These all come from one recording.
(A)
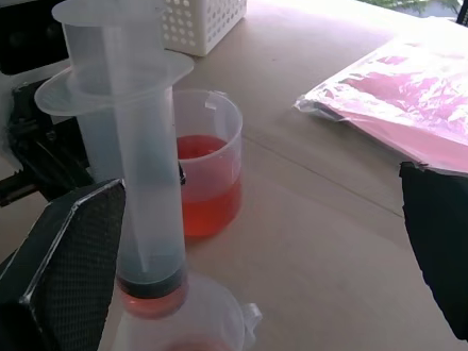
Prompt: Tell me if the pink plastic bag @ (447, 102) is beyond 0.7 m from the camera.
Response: No.

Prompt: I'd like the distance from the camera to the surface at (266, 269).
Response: The estimated depth of the surface at (266, 269) from the camera is 0.370 m.

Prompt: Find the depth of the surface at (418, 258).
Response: The camera is separated from the surface at (418, 258) by 0.093 m.

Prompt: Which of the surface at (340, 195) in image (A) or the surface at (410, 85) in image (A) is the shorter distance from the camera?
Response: Of the surface at (410, 85) in image (A) and the surface at (340, 195) in image (A), the one nearer the lens is the surface at (340, 195) in image (A).

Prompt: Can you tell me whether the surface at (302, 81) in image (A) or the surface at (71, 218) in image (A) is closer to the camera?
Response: Between the surface at (71, 218) in image (A) and the surface at (302, 81) in image (A), the nearer to the camera turns out to be the surface at (71, 218) in image (A).

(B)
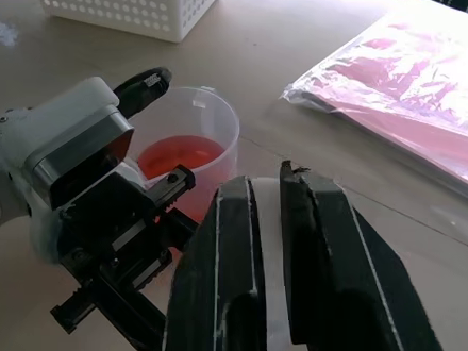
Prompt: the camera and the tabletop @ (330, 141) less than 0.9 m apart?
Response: Yes.

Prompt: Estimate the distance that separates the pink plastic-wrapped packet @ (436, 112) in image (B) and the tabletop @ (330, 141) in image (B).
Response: Measured point to point, the pink plastic-wrapped packet @ (436, 112) in image (B) and the tabletop @ (330, 141) in image (B) are 0.122 m apart.

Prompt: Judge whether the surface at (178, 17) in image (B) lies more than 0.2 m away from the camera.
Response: Yes.

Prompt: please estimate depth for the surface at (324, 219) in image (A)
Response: The surface at (324, 219) in image (A) appears at a camera distance of 0.405 m.

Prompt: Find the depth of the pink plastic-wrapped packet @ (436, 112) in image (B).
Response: Along the camera's viewing axis, the pink plastic-wrapped packet @ (436, 112) in image (B) is 0.458 m out.

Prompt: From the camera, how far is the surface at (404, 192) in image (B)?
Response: The depth of the surface at (404, 192) in image (B) is 0.404 m.

